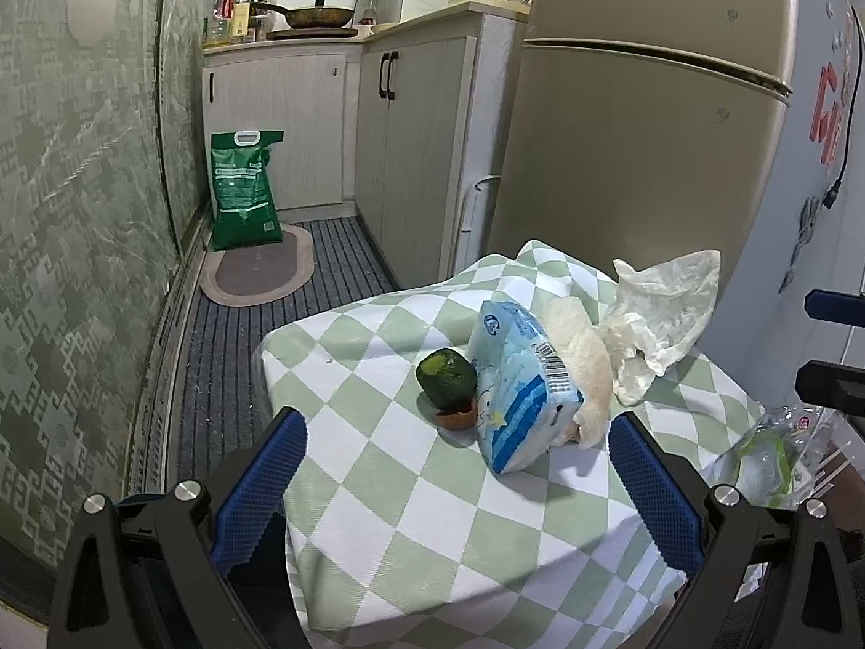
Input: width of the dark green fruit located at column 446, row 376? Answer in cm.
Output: About 3 cm.
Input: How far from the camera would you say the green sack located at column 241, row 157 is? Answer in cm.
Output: About 109 cm.
